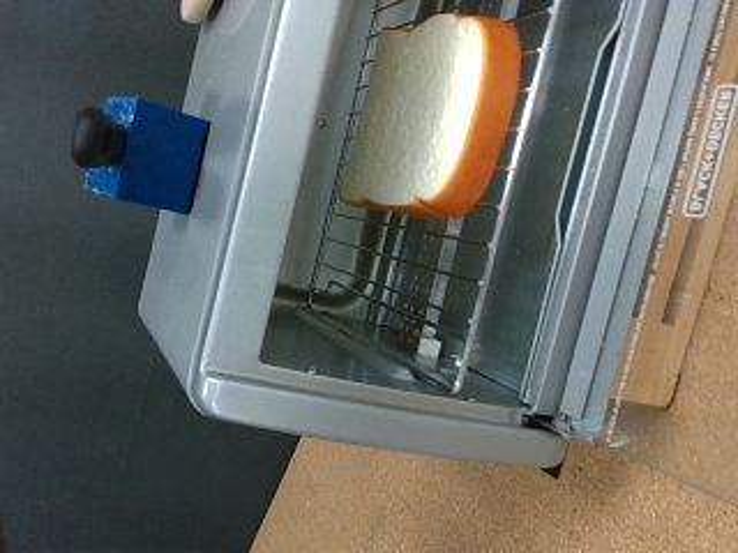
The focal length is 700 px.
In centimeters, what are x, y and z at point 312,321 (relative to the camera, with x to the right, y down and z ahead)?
(-4.6, 3.1, 46.8)

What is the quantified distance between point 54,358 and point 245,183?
485mm

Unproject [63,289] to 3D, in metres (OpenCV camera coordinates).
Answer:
(-0.296, 0.013, 0.663)

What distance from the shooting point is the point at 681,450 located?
0.367 meters

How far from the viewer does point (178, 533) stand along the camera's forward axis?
83.9 centimetres

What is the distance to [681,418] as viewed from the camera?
14.58 inches

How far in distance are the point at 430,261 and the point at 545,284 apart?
3.41 inches

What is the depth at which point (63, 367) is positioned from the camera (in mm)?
698

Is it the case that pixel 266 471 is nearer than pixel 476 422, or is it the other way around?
pixel 476 422

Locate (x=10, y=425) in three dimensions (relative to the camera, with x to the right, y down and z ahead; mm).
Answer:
(-371, 150, 710)

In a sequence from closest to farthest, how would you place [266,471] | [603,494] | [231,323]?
1. [231,323]
2. [603,494]
3. [266,471]

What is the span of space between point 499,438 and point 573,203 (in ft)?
0.396

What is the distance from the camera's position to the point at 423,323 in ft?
1.425

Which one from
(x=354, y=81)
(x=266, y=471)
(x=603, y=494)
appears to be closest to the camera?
(x=603, y=494)

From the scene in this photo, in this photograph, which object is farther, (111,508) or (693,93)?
(111,508)

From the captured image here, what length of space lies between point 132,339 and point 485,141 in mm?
499

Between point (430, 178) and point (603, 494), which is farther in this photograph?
point (603, 494)

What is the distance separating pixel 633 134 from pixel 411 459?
35.6 cm

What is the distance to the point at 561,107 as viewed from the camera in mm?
384

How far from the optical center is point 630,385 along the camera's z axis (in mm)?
336

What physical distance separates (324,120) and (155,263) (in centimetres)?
17.1

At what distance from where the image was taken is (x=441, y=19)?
36.3 centimetres

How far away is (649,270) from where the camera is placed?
1.078 ft
